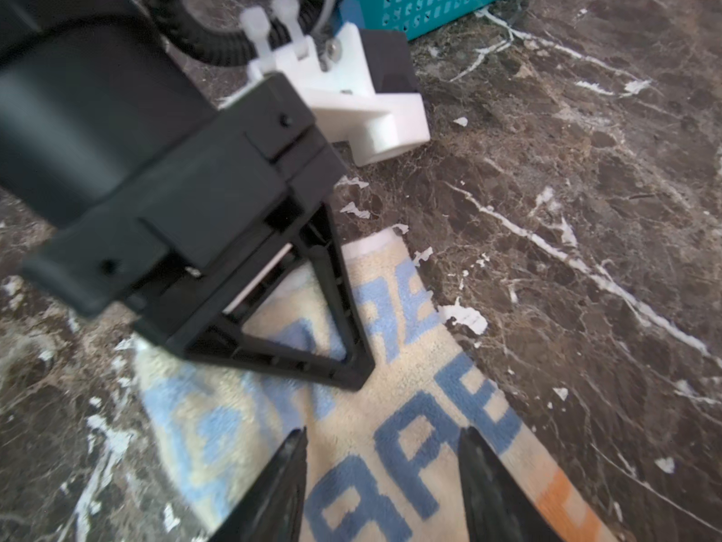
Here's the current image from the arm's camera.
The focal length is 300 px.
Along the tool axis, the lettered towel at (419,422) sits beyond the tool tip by 3.7 cm.
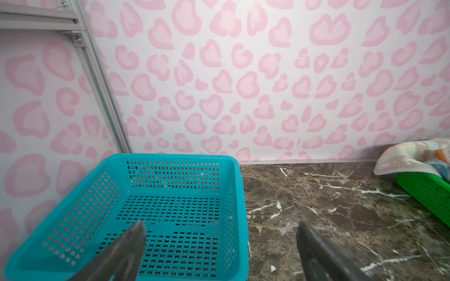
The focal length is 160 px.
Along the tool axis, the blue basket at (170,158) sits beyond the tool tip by 29.0 cm.
